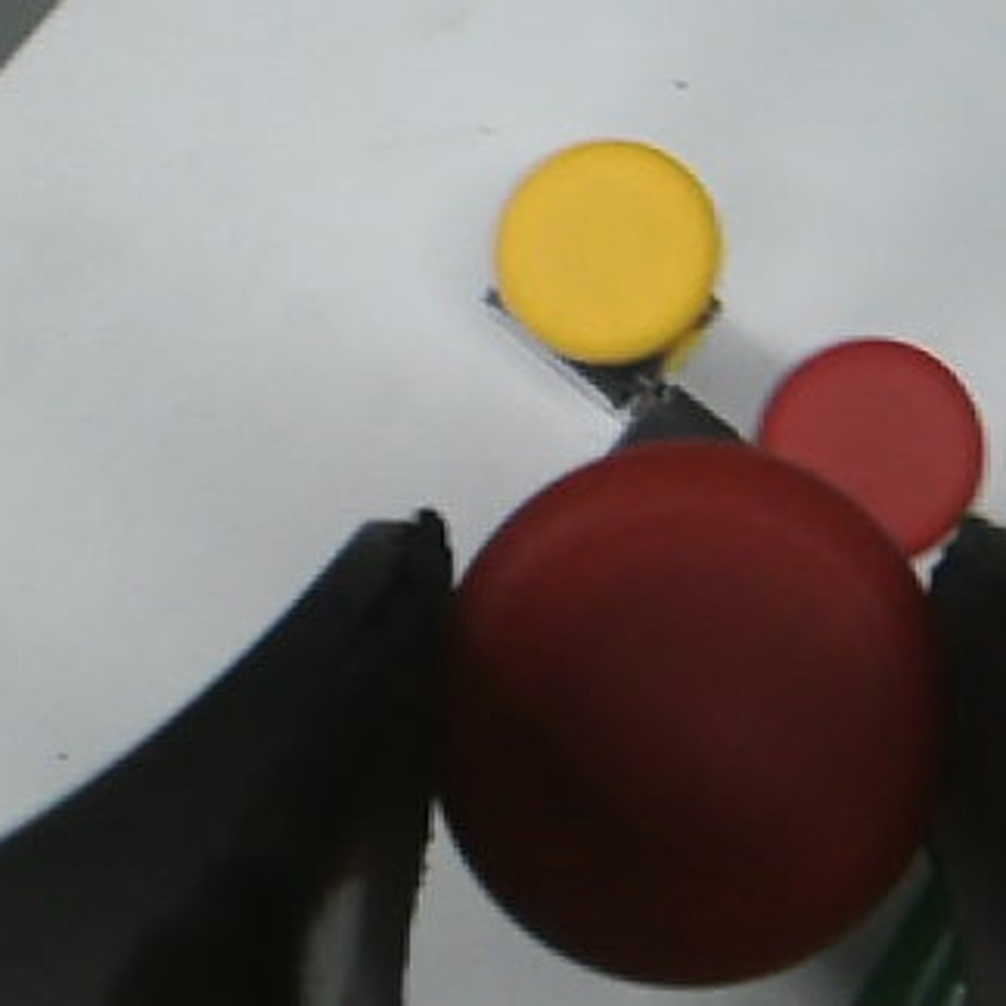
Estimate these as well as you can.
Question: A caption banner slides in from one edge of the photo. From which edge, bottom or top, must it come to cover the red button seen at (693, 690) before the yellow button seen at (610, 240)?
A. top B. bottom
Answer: B.

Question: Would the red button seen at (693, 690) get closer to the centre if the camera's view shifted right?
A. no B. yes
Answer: B.

